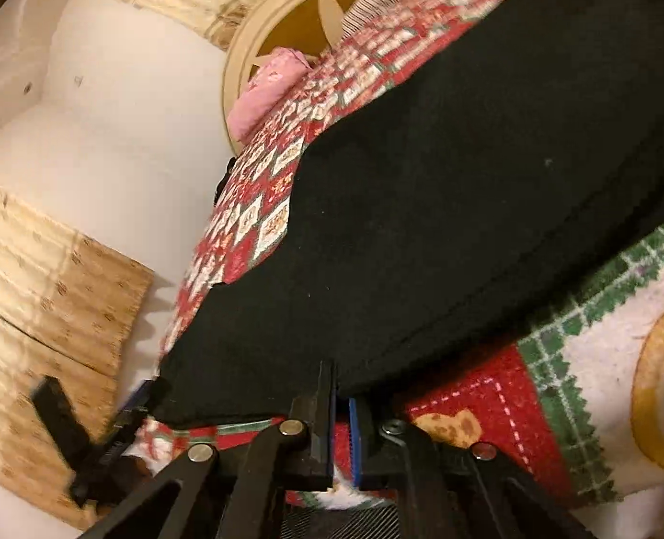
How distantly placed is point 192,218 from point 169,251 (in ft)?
1.23

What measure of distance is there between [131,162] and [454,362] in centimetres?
252.5

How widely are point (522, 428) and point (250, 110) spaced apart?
5.401 feet

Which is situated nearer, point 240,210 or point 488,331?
point 488,331

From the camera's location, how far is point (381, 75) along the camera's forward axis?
12.61 inches

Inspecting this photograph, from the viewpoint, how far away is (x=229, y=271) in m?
0.42

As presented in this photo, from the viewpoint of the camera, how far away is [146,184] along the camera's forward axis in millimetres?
1847

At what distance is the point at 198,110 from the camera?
5.577 ft

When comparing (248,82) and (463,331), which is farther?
(248,82)

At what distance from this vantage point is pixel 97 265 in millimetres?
1290

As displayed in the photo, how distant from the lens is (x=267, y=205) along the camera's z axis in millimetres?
417

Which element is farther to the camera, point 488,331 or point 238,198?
point 238,198

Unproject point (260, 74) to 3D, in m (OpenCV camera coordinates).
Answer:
(-0.388, -1.072, 1.318)

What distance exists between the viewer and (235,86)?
1.57 meters

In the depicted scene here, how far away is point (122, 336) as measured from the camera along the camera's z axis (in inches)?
49.01

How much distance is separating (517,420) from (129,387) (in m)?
1.70

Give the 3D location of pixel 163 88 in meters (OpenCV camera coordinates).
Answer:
(-1.193, -1.312, 1.543)

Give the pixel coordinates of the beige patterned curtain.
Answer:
[41,291]
